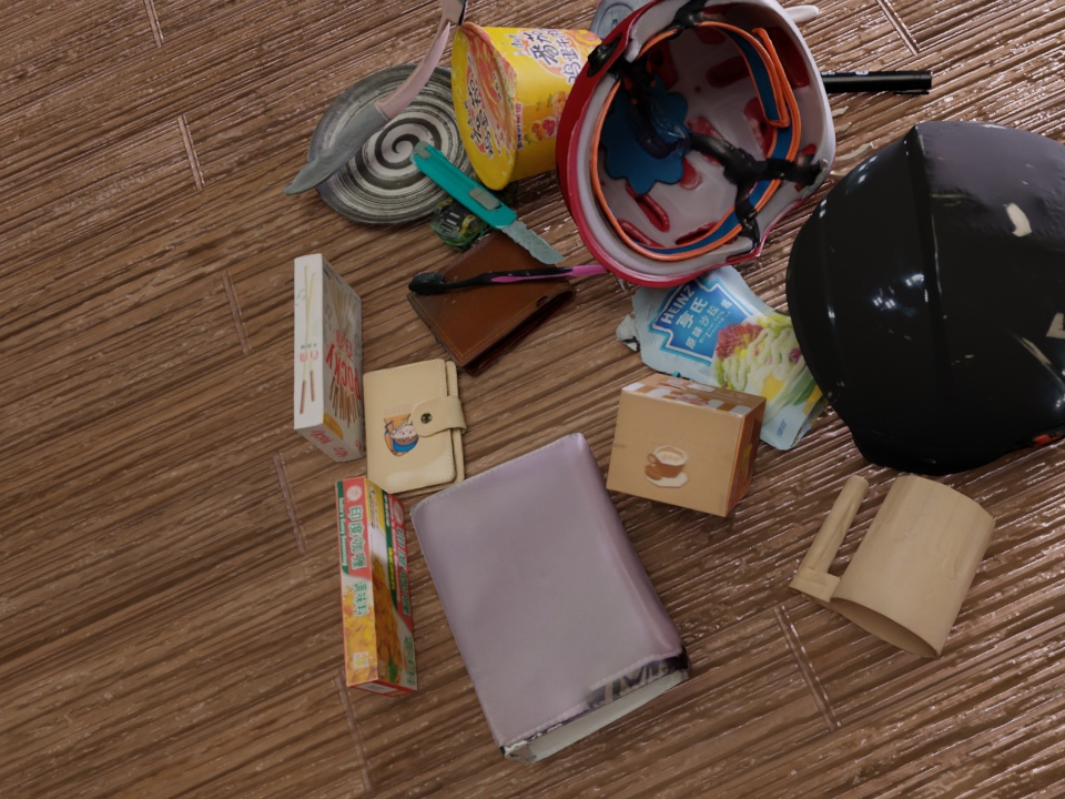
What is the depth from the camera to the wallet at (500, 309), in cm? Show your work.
Edges: (441, 345), (544, 263)
Actual size across the view ≈ 11.5 cm
Apparent size = √((544 − 441)² + (345 − 263)²) = 132 px
Focal length ≈ 1020 px
Distance = focal length × actual size / apparent size = 1020 × 11.5 / 132 = 88.9 cm
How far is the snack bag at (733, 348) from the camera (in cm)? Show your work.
Edges: (638, 289), (823, 410)
Actual size across the view ≈ 18.2 cm
Apparent size = √((823 − 638)² + (410 − 289)²) = 221 px
Distance = focal length × actual size / apparent size = 1020 × 18.2 / 221 = 84.0 cm
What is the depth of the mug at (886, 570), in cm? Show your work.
Edges: (942, 483), (868, 632)
Actual size across the view ≈ 12.1 cm
Apparent size = √((942 − 868)² + (632 − 483)²) = 166 px
Distance = focal length × actual size / apparent size = 1020 × 12.1 / 166 = 74.3 cm
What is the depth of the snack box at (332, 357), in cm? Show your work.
Edges: (321, 255), (327, 456)
Actual size across the view ≈ 16.9 cm
Apparent size = √((327 − 321)² + (456 − 255)²) = 201 px
Distance = focal length × actual size / apparent size = 1020 × 16.9 / 201 = 85.8 cm
